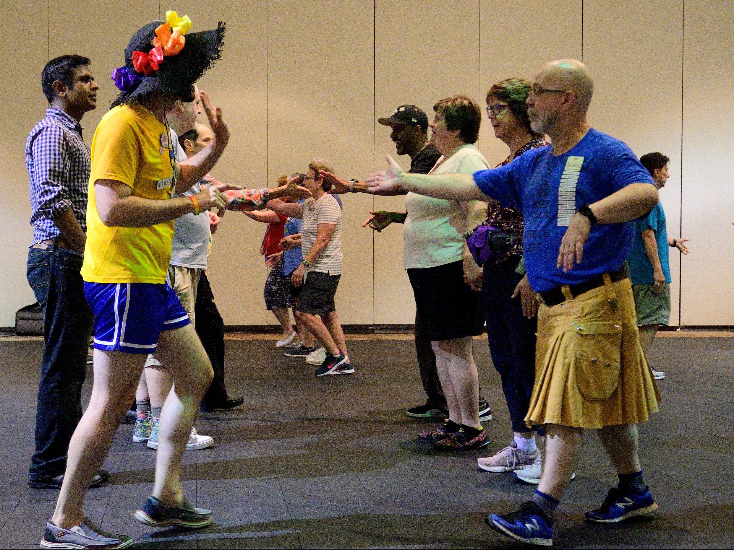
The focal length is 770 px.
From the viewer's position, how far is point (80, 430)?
2.16m

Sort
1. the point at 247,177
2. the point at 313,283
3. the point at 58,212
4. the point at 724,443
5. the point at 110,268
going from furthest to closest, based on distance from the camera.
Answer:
1. the point at 247,177
2. the point at 313,283
3. the point at 724,443
4. the point at 58,212
5. the point at 110,268

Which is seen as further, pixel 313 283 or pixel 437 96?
pixel 437 96

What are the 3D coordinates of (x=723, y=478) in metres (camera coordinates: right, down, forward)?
(1.40, 0.80, 3.01)

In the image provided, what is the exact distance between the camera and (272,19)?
837 centimetres

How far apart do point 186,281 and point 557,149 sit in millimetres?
1898

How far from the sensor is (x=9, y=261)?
816 centimetres

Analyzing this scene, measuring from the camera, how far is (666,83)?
8864 mm

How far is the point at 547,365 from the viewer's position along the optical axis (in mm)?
2332

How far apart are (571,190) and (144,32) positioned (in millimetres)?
1369

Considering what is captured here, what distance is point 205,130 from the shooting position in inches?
152

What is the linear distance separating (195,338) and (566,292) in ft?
3.77

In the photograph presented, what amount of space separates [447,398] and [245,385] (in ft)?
6.87

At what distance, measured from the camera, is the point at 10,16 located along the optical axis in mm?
8032

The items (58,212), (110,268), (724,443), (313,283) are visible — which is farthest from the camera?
(313,283)

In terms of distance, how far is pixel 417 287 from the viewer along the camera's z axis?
352 centimetres

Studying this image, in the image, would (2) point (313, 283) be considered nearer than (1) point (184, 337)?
No

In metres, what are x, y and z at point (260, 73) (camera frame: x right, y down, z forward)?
(-1.17, -2.21, 8.38)

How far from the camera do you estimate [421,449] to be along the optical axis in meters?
3.50

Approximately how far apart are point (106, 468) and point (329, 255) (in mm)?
2890

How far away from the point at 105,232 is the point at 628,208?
149 centimetres

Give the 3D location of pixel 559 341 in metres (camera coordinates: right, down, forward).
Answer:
(0.58, 0.20, 2.32)

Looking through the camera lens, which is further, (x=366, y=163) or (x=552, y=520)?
(x=366, y=163)
